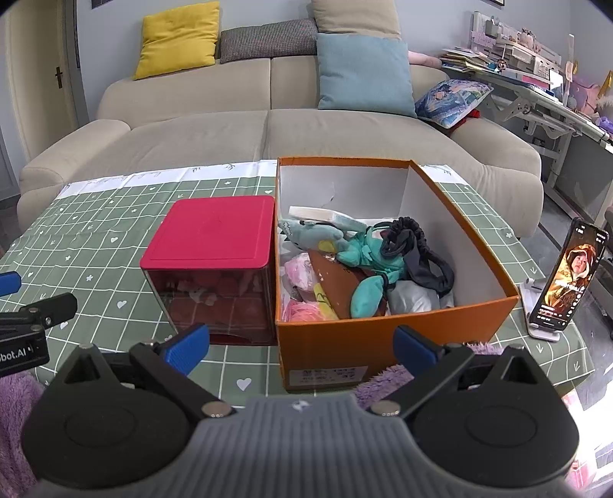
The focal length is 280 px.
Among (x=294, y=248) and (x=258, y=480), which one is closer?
(x=258, y=480)

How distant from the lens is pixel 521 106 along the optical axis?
2.890 feet

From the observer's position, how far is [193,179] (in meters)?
0.602

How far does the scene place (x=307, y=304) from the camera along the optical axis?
274mm

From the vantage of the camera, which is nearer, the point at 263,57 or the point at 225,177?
the point at 225,177

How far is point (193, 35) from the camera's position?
1.007 m

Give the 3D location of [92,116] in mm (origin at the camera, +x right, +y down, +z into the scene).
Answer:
(-1299, -882, 1270)

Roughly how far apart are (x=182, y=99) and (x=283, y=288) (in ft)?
4.051

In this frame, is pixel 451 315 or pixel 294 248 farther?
pixel 294 248

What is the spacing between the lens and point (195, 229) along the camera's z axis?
256 millimetres

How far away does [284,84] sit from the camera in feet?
3.720

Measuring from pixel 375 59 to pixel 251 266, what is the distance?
122.3cm

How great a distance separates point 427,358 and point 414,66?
151.8 centimetres

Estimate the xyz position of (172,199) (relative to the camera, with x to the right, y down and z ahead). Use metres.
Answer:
(-0.263, -0.120, 0.534)

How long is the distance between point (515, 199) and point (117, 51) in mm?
2036

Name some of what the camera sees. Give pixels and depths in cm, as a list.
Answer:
- orange box [345, 341]: 19.4 cm
- soft toys [360, 253]: 37.0 cm

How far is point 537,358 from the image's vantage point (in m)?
0.256

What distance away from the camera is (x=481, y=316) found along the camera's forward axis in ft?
0.651
